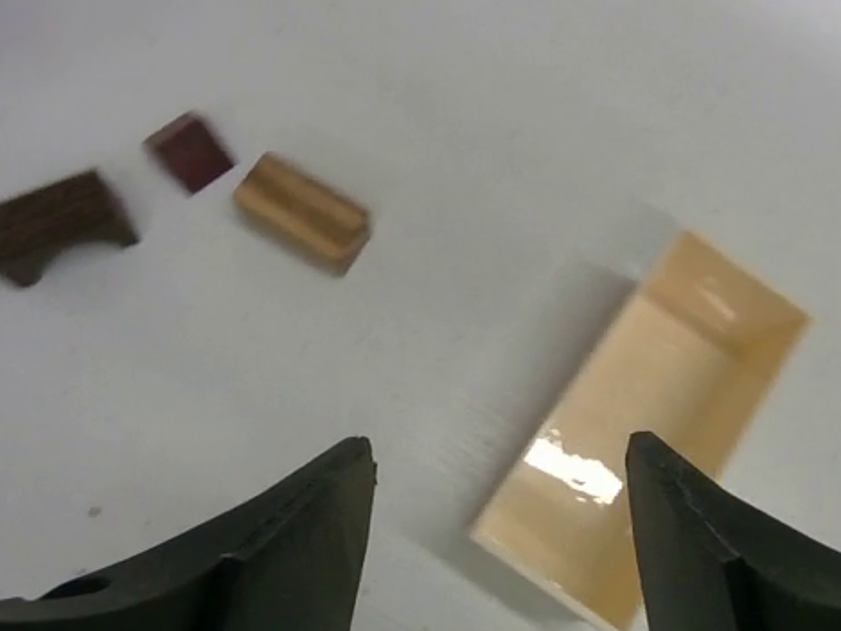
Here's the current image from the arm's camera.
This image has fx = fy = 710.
Once the image is turned upside down by a half-turn rotation, is the dark reddish-brown cube at [187, 150] on the left or right of the dark brown block at [53, 223]?
Left.
Which way in the image would the dark brown block at [53, 223] need to slide to cover the dark reddish-brown cube at [187, 150], right or left?
Right.
